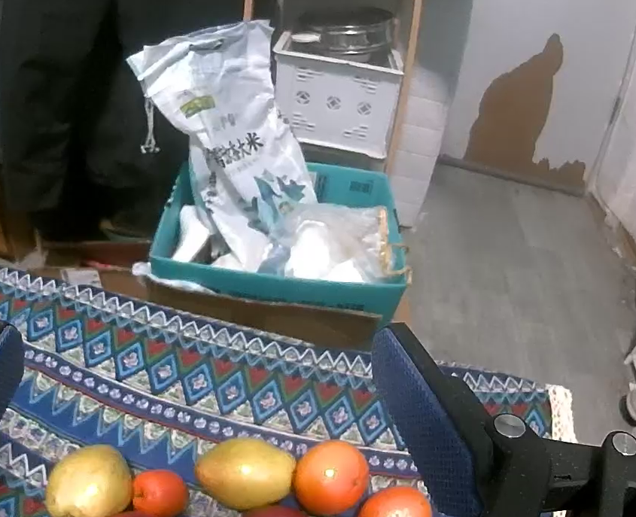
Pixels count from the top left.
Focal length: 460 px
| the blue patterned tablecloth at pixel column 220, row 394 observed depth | 436 mm |
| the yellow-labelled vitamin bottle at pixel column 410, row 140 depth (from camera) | not in frame |
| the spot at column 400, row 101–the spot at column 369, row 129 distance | 74 mm |
